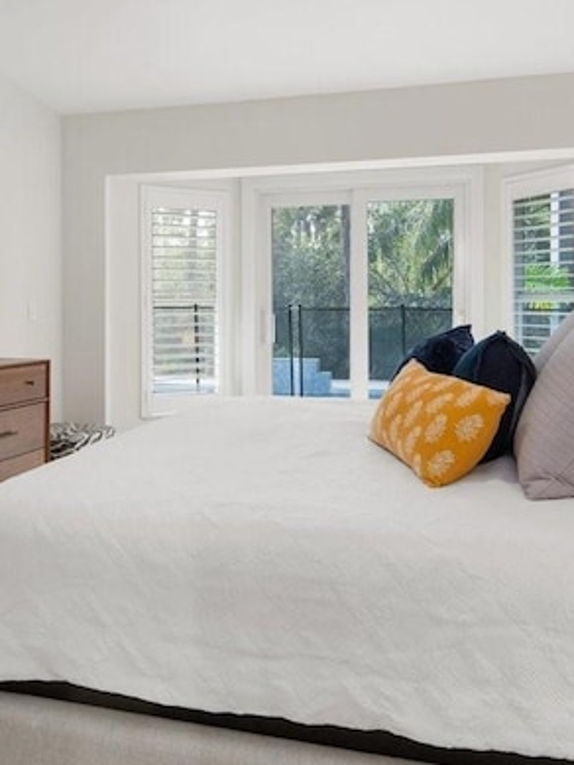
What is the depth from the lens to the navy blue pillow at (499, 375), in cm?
180.2
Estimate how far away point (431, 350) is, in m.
2.37
